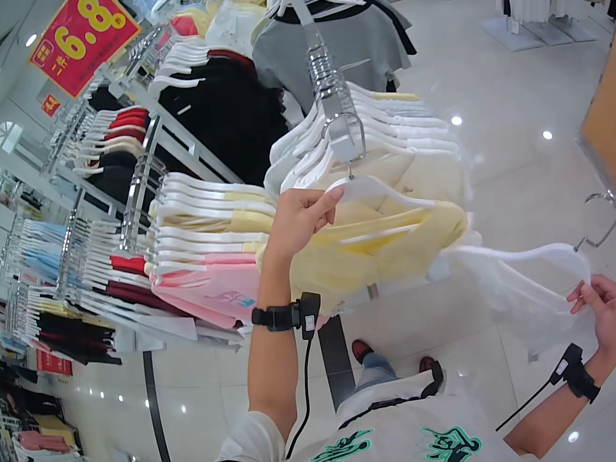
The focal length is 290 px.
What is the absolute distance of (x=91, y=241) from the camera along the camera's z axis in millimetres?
741

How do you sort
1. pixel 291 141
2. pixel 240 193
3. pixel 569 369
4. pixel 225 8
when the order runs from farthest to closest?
pixel 225 8 → pixel 240 193 → pixel 291 141 → pixel 569 369

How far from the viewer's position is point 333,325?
142.2 centimetres

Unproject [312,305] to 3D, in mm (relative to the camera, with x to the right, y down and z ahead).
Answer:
(5, 110, 412)

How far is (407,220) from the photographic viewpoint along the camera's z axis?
447 millimetres

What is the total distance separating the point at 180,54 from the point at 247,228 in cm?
59.6

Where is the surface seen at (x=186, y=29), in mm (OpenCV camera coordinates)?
(-844, -1300, 1421)

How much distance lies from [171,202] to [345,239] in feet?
1.331

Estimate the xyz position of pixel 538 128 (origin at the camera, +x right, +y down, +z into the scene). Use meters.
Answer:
(2.438, -1.086, 2.174)

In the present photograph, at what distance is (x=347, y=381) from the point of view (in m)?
1.309

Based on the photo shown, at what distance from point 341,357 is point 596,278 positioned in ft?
4.201

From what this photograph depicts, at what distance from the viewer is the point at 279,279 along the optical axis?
389 millimetres

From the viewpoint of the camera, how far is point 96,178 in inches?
31.20

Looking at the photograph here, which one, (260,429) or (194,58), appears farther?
(194,58)

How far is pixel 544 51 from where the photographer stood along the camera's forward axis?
1.328m

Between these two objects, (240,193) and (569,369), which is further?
(240,193)

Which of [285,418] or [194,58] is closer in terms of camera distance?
[285,418]

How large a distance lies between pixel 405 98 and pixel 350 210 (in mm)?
279

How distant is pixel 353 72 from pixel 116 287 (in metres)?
0.937

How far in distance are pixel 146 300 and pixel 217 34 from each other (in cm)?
141.4

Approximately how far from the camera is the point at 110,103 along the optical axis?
5.787ft

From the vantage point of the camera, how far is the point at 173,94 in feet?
2.367

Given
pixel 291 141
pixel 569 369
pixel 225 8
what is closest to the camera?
pixel 569 369
